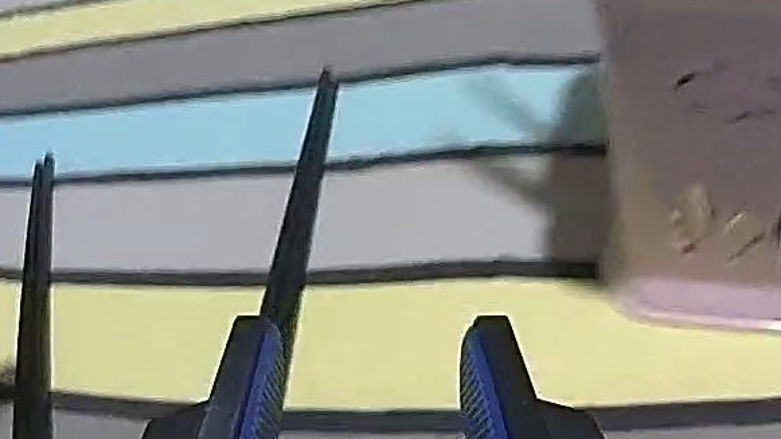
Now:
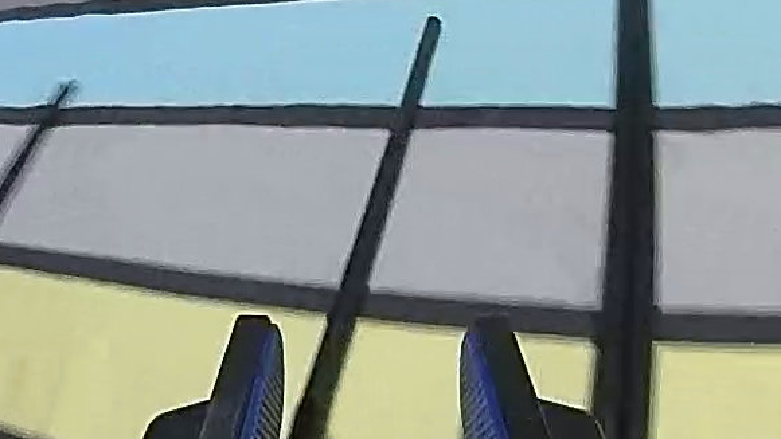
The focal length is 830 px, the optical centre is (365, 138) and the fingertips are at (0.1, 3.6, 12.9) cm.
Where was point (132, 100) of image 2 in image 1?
[58, 169]
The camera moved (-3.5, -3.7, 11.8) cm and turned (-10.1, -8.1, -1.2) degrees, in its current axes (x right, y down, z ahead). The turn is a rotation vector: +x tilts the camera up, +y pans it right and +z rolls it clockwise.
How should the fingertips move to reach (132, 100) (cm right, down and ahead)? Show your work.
Match in image 1: (58, 169)
Lens distortion: too large to triangulate
Estimated depth ~ 24.4 cm
Right of the camera ~ -7.1 cm
Down from the camera ~ -1.2 cm
Offset = (right, down, depth) - fingertips = (-7.1, -1.2, 24.4) - (0.1, 3.6, 12.9) = (-7.2, -4.8, 11.5) cm
Would closing now pinch that exact spot? no
